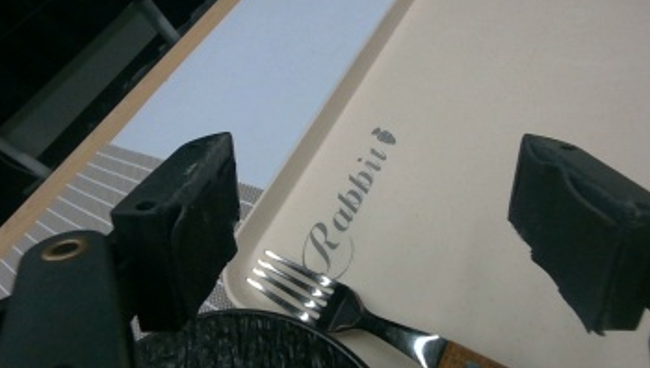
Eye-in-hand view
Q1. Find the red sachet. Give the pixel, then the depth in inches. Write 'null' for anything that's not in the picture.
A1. null

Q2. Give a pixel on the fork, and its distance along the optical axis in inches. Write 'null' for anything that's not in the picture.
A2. (364,320), 7 inches

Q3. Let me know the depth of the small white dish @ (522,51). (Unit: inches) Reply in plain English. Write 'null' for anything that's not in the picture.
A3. null

